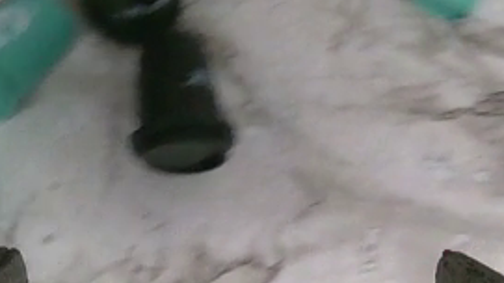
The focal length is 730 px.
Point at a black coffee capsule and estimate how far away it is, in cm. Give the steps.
Position in the image: (185, 136)
Edges: (183, 32), (183, 172)
Size in pixels = 172 - 32 = 140 px
True size ≈ 4.7 cm
Depth = focal length * true size / size in pixels = 730 * 4.7 / 140 = 24.5 cm
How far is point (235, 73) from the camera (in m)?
0.272
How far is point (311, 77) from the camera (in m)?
0.276
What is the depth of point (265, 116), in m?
0.270
